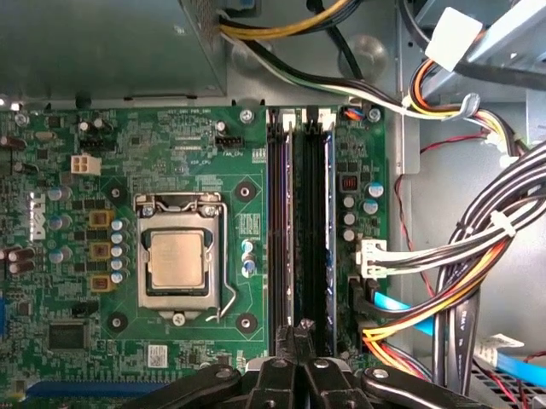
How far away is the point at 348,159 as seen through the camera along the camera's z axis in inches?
7.62

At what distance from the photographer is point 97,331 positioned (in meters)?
0.195

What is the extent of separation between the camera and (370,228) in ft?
0.619

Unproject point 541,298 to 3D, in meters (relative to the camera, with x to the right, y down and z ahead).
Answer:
(0.171, 0.057, 0.212)

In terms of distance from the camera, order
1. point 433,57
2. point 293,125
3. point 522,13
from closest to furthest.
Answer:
point 522,13 < point 433,57 < point 293,125

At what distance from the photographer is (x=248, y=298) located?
0.194 metres

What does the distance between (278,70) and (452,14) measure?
0.094m

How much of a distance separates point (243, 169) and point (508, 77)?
12.9 cm

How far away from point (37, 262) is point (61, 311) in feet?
0.107

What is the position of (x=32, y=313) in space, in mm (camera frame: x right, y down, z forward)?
(-140, 62, 196)

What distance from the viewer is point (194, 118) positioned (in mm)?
196

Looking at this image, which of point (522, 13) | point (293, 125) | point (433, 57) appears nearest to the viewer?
point (522, 13)

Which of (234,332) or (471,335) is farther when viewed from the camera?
(234,332)

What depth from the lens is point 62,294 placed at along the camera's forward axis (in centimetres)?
19.6

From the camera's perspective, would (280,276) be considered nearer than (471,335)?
No

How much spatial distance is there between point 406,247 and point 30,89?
237 mm

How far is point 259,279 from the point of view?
0.194 m

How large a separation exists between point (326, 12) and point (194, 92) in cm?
8.5

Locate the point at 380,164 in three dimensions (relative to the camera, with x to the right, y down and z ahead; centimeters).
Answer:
(6.2, -2.6, 19.3)

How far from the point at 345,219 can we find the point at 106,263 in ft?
0.454

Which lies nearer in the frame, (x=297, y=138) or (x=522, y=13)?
(x=522, y=13)

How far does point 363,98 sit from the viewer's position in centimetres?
18.6

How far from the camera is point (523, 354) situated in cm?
21.1
